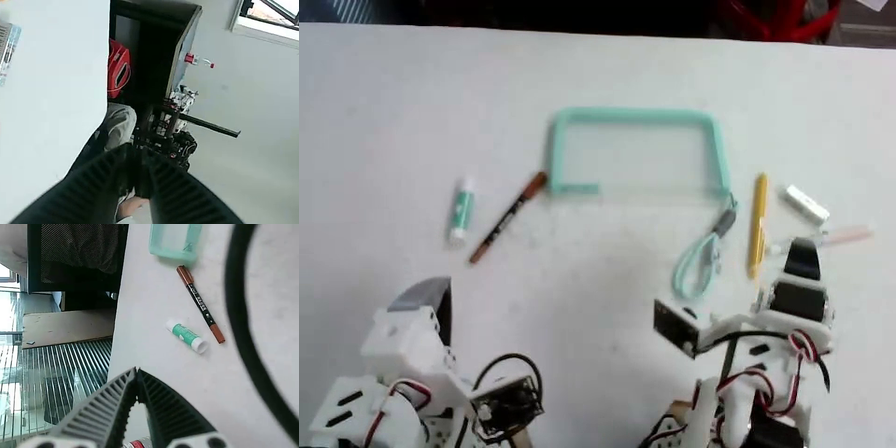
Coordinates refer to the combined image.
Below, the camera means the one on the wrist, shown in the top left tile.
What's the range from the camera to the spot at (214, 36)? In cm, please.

248.2

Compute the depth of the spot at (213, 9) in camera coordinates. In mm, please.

2327

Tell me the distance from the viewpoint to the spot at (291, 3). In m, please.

2.305

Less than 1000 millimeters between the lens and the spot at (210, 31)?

no

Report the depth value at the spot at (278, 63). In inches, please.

101.5

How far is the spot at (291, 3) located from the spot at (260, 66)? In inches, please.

20.4

